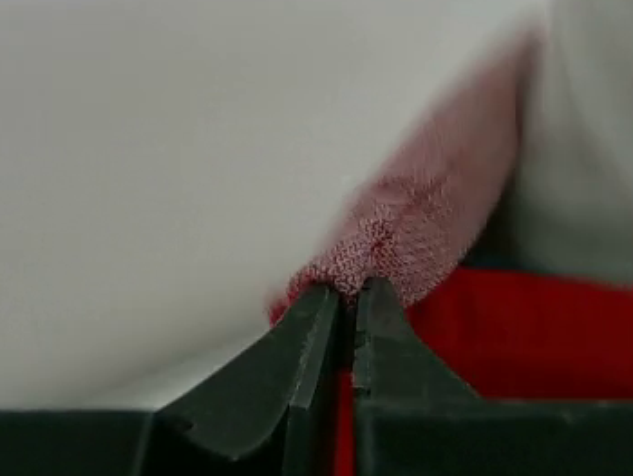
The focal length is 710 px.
depth at point 78,46 (m):
0.480
shallower of point 339,199 and point 509,473:
point 509,473
point 188,277 → point 243,324 length (m):
0.116
